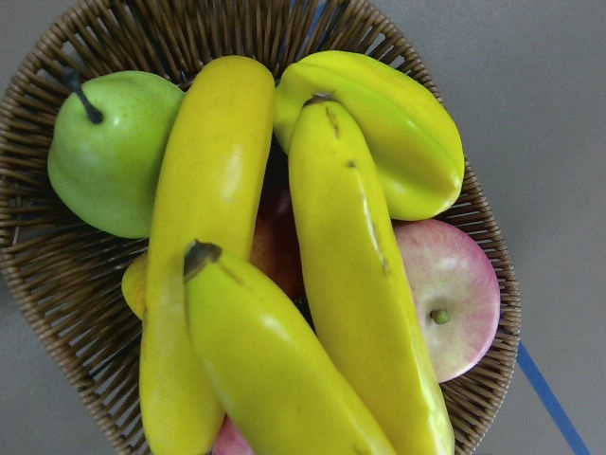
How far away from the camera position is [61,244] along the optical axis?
0.207 meters

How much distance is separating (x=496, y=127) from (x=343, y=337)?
0.659 feet

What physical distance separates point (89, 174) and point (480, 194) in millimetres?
180

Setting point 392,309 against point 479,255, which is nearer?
point 392,309

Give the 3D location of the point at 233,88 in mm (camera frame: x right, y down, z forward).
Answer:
(-25, -50, 159)

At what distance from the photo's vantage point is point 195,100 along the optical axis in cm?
15.6

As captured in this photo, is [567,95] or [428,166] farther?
[567,95]

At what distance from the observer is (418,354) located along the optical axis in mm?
128

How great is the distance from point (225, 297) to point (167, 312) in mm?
31

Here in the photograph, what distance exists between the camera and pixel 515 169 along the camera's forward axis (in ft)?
0.899

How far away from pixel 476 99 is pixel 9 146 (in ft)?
0.808

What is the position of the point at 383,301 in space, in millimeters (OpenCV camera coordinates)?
(23, 21, 123)

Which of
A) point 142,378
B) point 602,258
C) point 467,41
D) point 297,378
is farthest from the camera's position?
point 602,258

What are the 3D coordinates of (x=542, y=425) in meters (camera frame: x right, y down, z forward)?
(0.162, 0.135, 0.295)

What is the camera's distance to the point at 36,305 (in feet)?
0.633

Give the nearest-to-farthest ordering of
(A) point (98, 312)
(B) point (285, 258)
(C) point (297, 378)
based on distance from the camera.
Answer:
(C) point (297, 378) → (B) point (285, 258) → (A) point (98, 312)

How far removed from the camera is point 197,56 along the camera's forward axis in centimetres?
21.1

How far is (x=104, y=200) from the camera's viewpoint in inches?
6.48

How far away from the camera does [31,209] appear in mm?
193

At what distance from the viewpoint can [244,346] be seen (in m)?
0.112

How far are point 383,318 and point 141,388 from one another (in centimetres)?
8.5

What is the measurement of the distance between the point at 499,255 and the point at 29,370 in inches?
10.26

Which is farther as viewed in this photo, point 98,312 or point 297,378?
point 98,312
